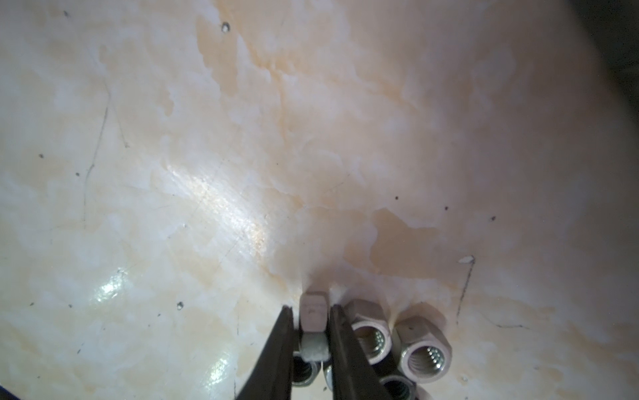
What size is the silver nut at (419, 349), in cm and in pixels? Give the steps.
Real size ≈ 2.5 cm
Edge pixels: (394, 357), (447, 341)
Size in the image = √((447 - 394)² + (357 - 341)²) = 55 px
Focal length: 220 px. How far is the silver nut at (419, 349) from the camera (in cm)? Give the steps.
Distance = focal length × real size / size in the image = 220 × 2.5 / 55 = 10.0 cm
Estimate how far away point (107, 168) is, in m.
0.104
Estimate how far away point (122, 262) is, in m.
0.114
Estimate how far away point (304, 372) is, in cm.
11.1
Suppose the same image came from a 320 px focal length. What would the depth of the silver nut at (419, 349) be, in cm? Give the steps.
Distance = focal length × real size / size in the image = 320 × 2.5 / 55 = 14.5 cm
